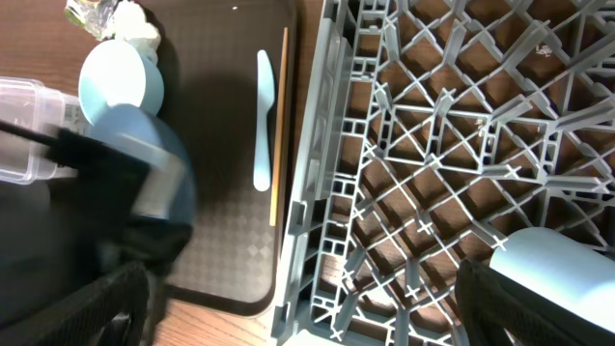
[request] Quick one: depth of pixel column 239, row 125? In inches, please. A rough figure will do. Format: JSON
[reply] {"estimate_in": 16}
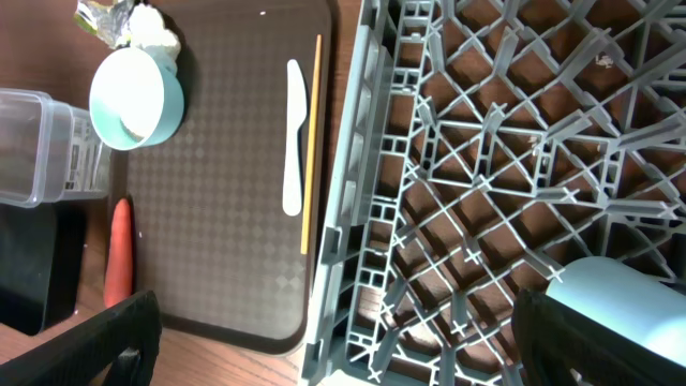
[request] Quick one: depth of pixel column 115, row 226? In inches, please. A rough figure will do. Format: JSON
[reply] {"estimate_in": 18}
